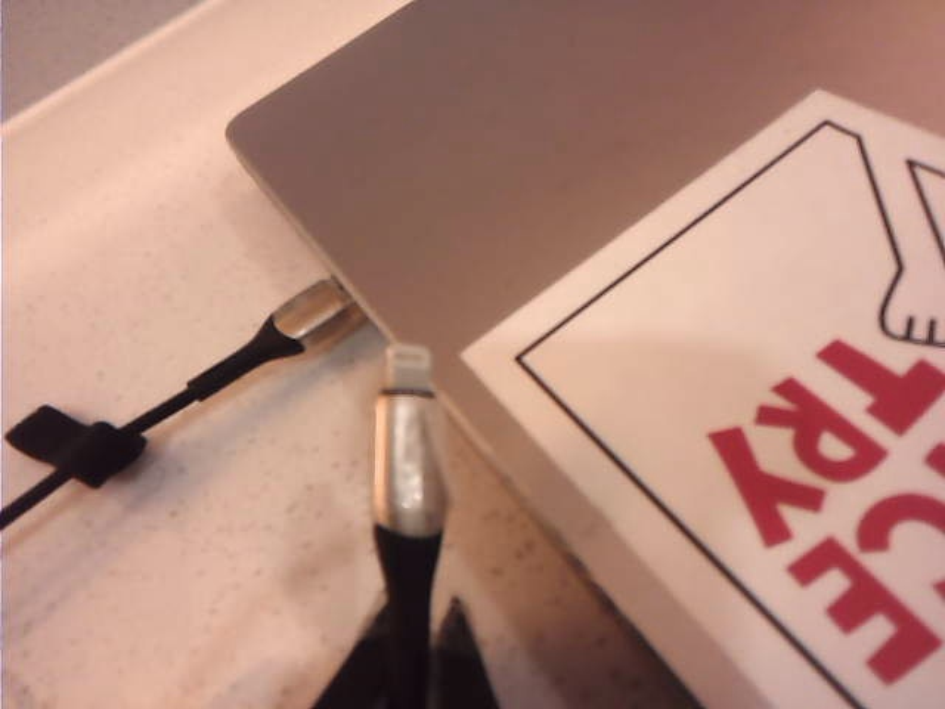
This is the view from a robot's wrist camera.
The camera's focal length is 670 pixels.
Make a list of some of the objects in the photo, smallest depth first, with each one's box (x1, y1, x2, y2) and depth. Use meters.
- black cable strap: [6, 405, 146, 489]; 0.148 m
- silver laptop: [227, 0, 945, 578]; 0.159 m

